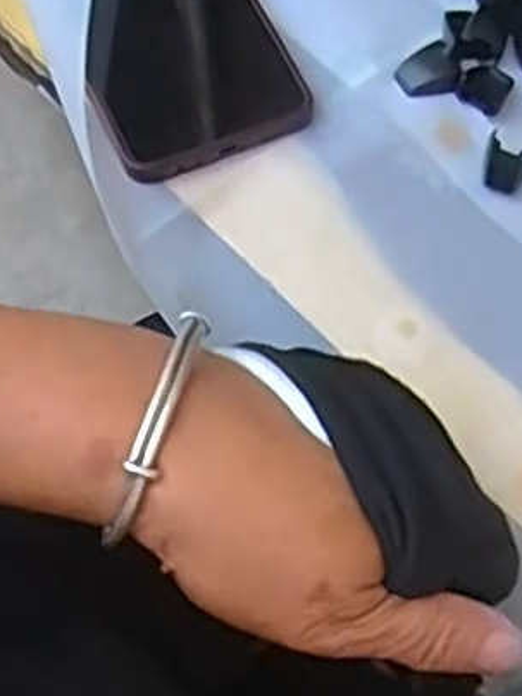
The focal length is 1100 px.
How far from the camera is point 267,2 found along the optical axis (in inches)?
17.50

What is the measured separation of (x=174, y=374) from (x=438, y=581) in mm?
88

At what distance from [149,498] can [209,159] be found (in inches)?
7.29

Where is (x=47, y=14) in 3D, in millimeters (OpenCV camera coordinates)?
(-79, -124, 417)

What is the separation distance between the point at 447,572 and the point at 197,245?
0.17 m

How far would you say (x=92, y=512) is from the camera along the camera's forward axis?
0.27m

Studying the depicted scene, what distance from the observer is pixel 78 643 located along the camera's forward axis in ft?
1.23

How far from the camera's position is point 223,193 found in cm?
41.4

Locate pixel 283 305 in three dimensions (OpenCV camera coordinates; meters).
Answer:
(0.008, -0.015, 0.395)

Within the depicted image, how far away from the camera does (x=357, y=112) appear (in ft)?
1.40

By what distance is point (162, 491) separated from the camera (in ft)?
0.88

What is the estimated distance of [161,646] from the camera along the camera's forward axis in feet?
1.25

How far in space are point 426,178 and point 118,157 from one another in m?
0.12

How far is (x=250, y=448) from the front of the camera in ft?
0.89

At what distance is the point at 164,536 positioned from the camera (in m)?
0.27

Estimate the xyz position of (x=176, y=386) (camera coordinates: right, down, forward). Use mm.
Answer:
(-21, 10, 274)

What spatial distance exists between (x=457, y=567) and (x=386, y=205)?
0.534 ft
